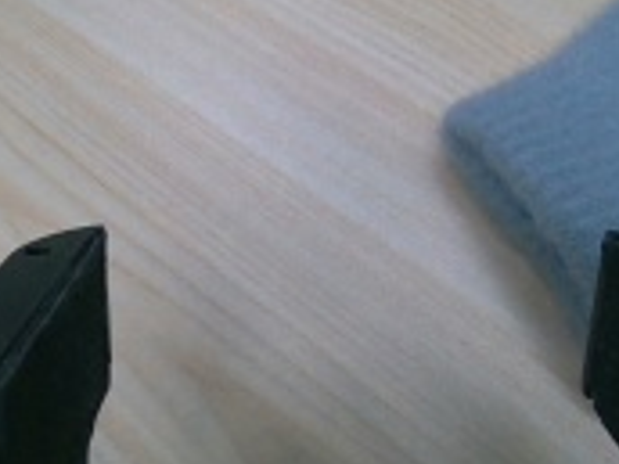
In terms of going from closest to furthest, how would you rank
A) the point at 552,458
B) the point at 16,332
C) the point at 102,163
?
the point at 16,332 < the point at 552,458 < the point at 102,163

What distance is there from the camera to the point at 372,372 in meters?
0.13

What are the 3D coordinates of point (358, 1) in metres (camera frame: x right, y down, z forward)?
(0.010, -0.049, 0.167)

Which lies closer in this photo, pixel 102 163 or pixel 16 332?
pixel 16 332

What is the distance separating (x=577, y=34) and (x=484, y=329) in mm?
61

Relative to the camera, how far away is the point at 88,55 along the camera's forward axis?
165 mm

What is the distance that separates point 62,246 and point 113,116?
0.243 feet

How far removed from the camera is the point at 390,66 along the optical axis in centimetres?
15.8

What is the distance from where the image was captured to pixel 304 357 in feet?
0.44

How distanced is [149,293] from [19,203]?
0.03 m

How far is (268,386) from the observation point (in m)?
0.13

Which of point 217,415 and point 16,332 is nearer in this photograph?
point 16,332

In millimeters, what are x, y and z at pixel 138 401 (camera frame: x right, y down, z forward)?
(-29, 28, 131)

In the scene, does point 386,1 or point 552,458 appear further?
point 386,1

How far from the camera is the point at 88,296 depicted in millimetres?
86

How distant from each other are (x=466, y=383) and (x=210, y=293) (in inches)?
1.82

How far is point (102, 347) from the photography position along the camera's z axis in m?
0.09

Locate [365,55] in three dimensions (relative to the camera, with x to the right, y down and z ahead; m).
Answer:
(0.011, -0.036, 0.160)

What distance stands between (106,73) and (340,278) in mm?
68

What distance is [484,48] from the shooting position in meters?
0.16

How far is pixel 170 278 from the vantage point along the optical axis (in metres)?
0.14

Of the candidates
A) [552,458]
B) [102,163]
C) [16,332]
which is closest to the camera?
[16,332]
